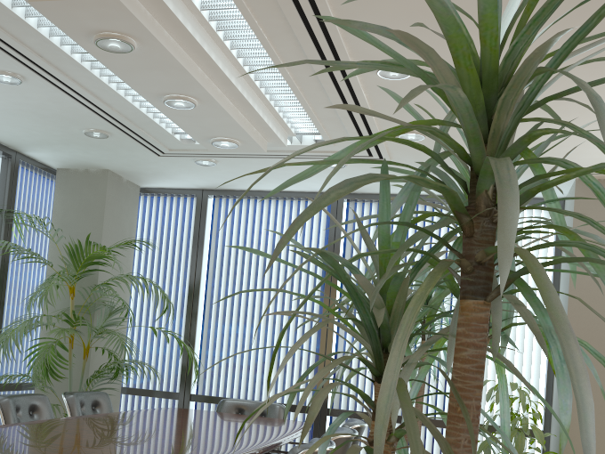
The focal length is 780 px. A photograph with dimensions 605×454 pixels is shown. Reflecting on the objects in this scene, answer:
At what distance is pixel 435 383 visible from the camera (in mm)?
7921

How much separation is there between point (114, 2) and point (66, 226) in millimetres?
4761

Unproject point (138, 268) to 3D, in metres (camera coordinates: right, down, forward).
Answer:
(-1.88, 0.47, 8.90)

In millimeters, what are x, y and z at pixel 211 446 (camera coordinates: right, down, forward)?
(-512, 1235, 4309)

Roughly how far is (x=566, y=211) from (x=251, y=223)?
7.51 meters

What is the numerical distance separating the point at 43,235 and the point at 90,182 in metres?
0.84

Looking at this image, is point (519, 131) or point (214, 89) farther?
point (519, 131)

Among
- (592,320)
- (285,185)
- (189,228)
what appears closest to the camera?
(285,185)

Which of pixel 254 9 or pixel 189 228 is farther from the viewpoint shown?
pixel 189 228

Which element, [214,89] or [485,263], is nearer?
[485,263]

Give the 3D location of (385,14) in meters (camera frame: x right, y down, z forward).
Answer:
(0.41, -1.06, 4.10)

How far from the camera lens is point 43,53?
4.94 m

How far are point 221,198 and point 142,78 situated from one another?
415 centimetres

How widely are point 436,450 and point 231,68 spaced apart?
15.4 feet

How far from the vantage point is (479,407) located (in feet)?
3.73

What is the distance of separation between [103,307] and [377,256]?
277 inches

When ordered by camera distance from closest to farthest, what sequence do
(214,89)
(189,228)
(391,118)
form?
1. (391,118)
2. (214,89)
3. (189,228)

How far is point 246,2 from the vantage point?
4050 mm

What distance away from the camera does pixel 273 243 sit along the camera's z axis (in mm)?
8609

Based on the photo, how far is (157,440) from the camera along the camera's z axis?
14.3 feet

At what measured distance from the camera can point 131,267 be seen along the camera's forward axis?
866 cm

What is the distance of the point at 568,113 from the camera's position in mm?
5395

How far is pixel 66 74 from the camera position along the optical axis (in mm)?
5284
